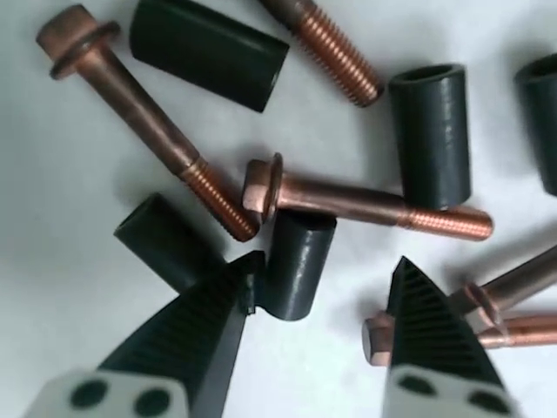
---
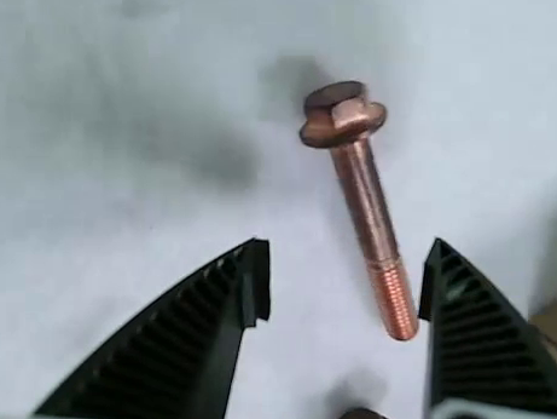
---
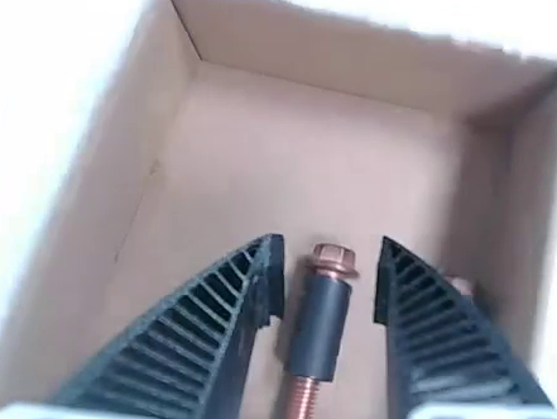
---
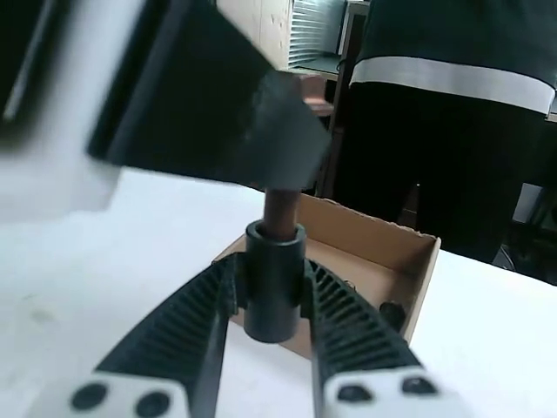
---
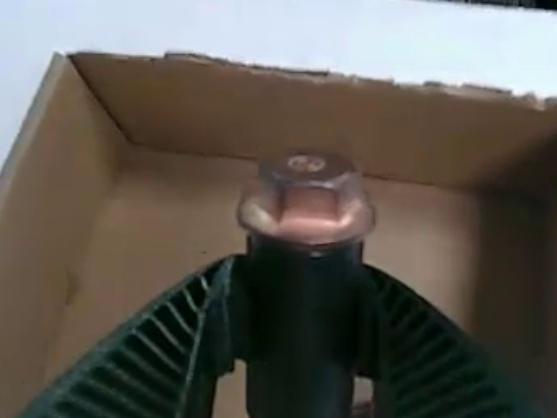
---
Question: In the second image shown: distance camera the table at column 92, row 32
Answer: 12.1 centimetres

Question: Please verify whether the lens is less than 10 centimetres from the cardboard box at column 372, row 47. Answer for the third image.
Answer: no

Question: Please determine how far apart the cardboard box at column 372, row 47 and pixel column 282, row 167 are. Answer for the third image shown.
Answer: 6.3 centimetres

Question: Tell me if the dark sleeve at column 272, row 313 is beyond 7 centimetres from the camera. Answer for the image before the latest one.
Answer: yes

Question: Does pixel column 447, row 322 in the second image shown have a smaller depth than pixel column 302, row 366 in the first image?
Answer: yes

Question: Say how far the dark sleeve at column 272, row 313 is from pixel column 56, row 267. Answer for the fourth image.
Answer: 30.0 centimetres

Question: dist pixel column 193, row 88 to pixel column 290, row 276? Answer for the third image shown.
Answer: 9.5 centimetres

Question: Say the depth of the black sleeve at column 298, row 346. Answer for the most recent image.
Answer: 13.0 centimetres

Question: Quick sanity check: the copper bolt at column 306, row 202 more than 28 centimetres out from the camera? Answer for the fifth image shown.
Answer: no

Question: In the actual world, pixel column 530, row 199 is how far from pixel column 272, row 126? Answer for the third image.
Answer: 11.1 centimetres

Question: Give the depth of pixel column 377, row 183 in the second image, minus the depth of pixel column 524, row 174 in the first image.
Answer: 2.0 centimetres

